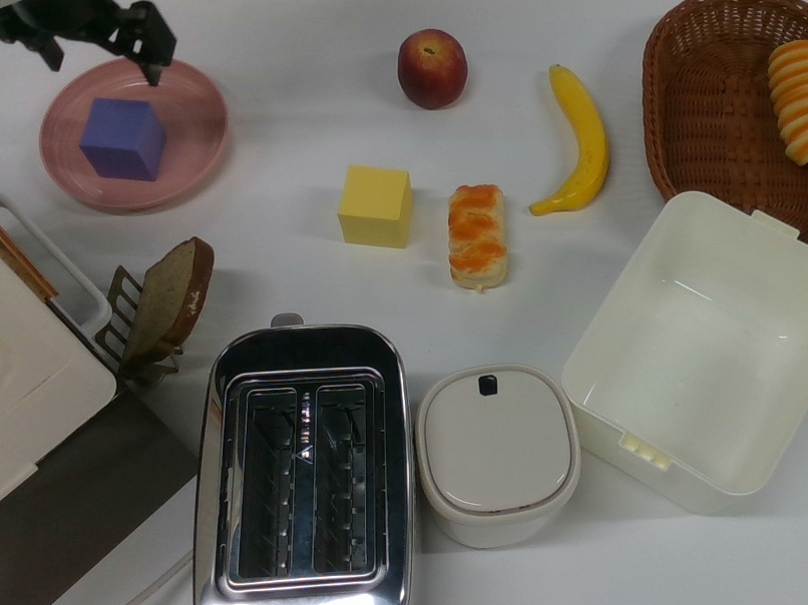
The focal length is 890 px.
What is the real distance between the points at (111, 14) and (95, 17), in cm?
1.3
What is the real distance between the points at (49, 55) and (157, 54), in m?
0.118
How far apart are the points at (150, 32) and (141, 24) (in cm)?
1.1
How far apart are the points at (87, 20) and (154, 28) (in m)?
0.055
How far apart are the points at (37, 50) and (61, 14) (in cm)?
12.4
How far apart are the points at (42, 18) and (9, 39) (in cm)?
11.1
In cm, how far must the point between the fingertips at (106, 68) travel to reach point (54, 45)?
4.6
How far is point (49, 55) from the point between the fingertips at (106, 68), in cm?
4.8
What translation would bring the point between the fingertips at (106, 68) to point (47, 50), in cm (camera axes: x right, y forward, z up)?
-4.1, -2.9, 0.8
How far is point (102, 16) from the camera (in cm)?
73.3
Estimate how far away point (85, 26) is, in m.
0.744
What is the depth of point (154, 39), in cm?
75.7
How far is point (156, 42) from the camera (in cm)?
76.0
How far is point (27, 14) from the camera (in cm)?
69.7
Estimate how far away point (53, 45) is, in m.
0.817
